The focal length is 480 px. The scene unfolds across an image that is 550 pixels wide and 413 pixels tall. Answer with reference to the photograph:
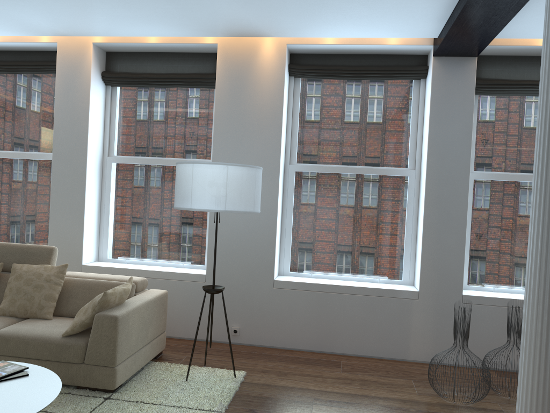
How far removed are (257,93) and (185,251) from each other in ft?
6.12

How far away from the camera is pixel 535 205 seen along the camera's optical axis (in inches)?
85.6

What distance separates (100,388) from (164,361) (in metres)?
0.82

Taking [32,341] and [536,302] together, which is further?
[32,341]

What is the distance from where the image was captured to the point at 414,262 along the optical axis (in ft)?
15.9

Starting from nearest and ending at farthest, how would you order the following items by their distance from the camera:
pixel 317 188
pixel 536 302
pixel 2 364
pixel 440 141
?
pixel 536 302
pixel 2 364
pixel 440 141
pixel 317 188

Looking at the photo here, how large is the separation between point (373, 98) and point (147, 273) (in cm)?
295

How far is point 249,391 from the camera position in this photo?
3.64 m

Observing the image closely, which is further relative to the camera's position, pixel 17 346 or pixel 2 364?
pixel 17 346

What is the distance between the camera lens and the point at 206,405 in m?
3.31

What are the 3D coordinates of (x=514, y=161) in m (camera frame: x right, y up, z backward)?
(2.38, 0.45, -4.74)

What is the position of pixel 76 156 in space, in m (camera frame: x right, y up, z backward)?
(-2.09, 0.53, -5.01)

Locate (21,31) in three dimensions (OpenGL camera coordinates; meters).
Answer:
(-2.52, 1.73, -4.73)

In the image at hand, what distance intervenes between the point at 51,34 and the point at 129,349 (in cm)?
322

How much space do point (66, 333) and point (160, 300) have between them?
34.7 inches

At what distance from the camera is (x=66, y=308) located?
13.2 ft

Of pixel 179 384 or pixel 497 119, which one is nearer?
pixel 179 384

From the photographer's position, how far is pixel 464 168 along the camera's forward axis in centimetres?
445

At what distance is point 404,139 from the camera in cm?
489

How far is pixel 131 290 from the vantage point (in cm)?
407

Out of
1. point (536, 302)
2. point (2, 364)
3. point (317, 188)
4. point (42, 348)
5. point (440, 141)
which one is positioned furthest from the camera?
point (317, 188)

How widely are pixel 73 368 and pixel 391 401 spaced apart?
2.36 meters

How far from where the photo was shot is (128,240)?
208 inches
